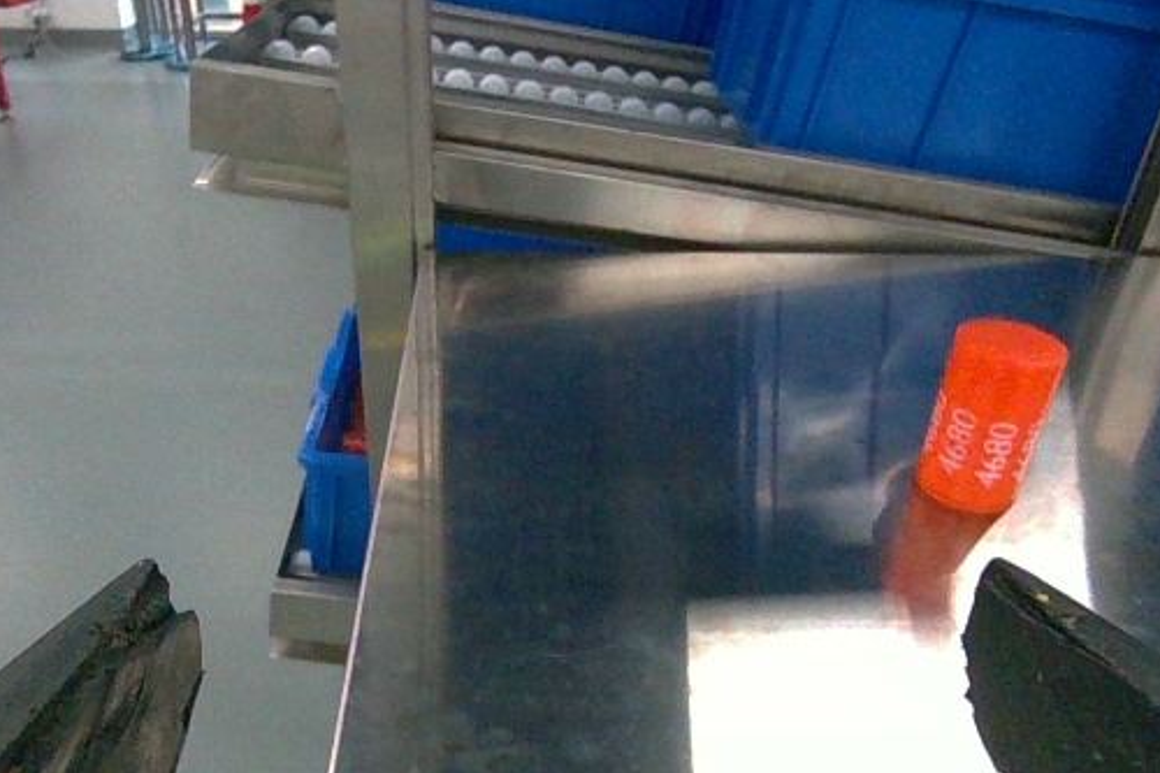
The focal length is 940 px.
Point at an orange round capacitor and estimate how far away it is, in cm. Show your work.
Pixel: (1008, 367)
Edge pixels: (959, 506), (1020, 323)
Apparent size = sqrt((1020 - 959)^2 + (506 - 323)^2) = 193 px
Actual size ≈ 9.1 cm
Distance from the camera = focal length * actual size / apparent size = 940 * 9.1 / 193 = 44.3 cm
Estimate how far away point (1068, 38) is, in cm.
74.3
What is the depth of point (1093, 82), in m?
0.758
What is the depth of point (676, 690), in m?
0.357
